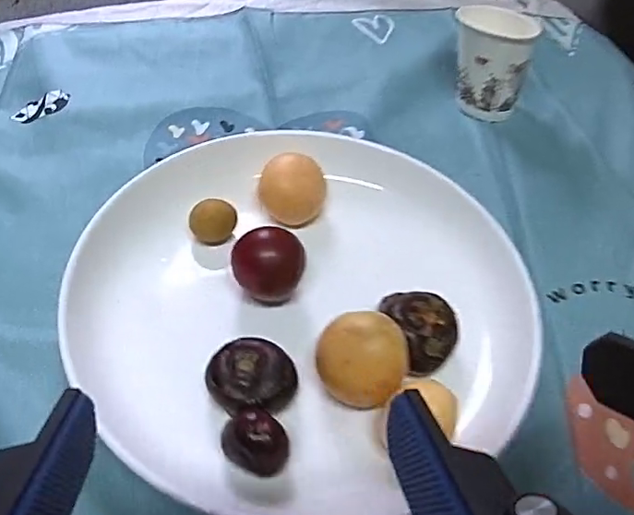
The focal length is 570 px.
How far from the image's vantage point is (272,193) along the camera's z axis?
0.339 metres

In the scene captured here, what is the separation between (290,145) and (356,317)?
150mm

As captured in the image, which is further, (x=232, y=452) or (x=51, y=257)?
(x=51, y=257)

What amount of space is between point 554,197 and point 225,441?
11.84 inches

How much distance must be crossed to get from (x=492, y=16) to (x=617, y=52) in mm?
243

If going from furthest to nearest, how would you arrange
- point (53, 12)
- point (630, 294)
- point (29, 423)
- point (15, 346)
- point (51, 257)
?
point (53, 12), point (630, 294), point (51, 257), point (15, 346), point (29, 423)

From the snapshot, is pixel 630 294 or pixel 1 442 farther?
pixel 630 294

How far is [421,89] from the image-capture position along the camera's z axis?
467mm

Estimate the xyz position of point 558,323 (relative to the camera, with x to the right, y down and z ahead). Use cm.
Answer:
(15.2, 4.1, 33.1)

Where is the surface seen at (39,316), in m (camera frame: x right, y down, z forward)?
(-0.156, 0.034, 0.293)

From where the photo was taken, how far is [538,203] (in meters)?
0.397

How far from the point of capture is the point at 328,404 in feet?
0.914

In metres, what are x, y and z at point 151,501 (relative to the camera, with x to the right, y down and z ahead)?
(-0.073, 0.113, 0.237)

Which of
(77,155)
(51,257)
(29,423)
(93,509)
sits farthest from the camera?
(77,155)

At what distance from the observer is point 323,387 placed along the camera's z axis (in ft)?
0.930

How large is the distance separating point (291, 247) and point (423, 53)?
11.64 inches

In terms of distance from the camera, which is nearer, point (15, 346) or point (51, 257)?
point (15, 346)

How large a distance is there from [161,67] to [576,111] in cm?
37.9

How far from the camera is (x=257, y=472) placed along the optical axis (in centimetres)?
24.0

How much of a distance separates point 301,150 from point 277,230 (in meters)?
0.091

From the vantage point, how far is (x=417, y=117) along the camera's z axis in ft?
1.460

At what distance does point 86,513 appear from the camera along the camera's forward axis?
22.7 centimetres

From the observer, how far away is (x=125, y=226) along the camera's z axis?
31.6cm
